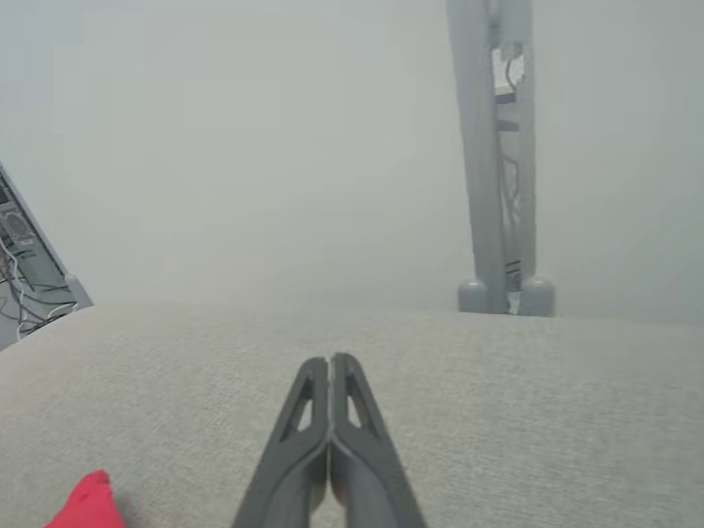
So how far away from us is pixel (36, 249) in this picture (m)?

approximately 1.449 m

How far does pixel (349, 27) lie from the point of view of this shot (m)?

approximately 0.563 m

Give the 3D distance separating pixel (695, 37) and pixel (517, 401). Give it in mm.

approximately 388 mm

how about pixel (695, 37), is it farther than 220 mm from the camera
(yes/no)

yes

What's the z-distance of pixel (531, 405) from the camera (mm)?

approximately 241 mm

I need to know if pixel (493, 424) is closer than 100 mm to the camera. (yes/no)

no

